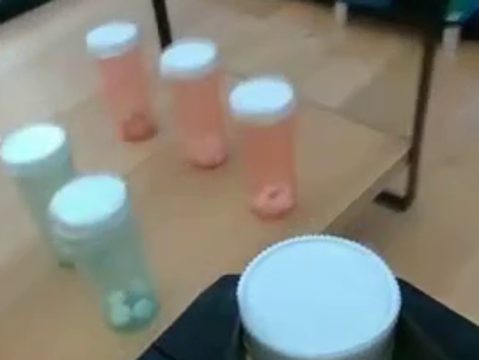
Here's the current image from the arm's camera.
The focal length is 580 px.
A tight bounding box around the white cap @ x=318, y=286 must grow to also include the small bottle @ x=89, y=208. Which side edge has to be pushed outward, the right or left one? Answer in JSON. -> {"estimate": "left"}
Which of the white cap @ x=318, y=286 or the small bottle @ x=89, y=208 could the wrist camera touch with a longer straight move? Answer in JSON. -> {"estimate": "the small bottle"}
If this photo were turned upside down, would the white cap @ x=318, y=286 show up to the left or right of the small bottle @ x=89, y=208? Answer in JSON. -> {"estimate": "left"}
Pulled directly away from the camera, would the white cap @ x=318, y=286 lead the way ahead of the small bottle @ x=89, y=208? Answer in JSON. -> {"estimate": "no"}
